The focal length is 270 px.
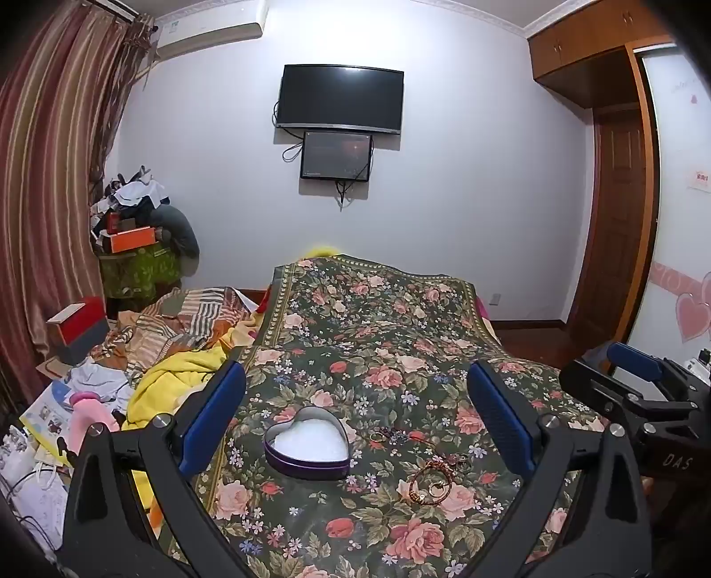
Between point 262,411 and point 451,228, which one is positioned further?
point 451,228

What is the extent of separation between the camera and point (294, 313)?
2.375 ft

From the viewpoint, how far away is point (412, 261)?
174.5cm

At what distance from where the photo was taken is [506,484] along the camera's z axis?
0.230 metres

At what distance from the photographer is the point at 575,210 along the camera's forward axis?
5.522 ft

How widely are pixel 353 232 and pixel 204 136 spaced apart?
1.194 meters

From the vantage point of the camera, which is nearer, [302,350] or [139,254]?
[302,350]

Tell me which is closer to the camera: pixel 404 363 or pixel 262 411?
pixel 262 411

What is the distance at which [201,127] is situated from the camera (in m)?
1.342

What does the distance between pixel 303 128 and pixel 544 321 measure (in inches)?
94.95

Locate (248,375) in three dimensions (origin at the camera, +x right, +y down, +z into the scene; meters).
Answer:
(-0.176, 0.145, 0.404)

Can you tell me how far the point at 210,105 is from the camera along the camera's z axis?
1.300 meters

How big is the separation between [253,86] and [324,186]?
0.847 m

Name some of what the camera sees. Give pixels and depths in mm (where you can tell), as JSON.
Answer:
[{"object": "purple heart-shaped tin", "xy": [307, 445], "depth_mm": 277}, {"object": "floral cloth", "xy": [378, 320]}, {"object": "wooden door", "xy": [618, 222]}, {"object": "brown cord bracelet", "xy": [429, 483]}, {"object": "ring", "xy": [376, 436]}]

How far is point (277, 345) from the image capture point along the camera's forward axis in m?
0.623

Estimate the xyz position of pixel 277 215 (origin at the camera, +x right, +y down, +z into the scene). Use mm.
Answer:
(-485, -437, 1589)

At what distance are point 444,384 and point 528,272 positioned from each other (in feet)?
6.145

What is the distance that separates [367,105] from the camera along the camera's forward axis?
1.340 meters
